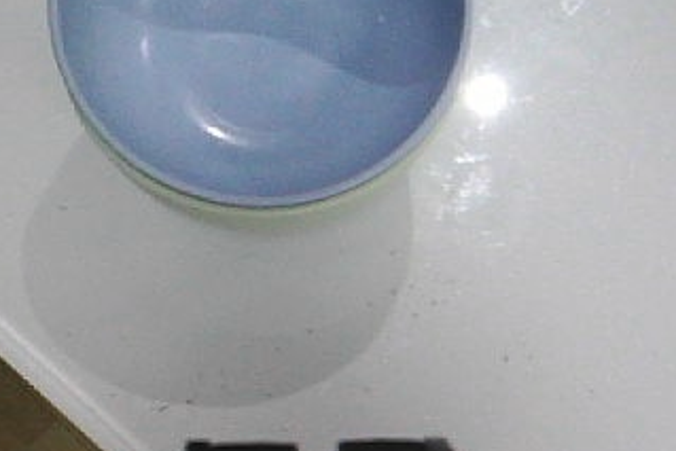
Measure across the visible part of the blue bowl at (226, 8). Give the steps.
Physical span ≈ 13.4 cm
Endpoints: (51, 8), (465, 8)
Span in pixels = 465 - 51 = 414 px
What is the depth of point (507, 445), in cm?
35.5
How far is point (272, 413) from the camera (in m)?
0.359
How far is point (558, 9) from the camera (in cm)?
42.6
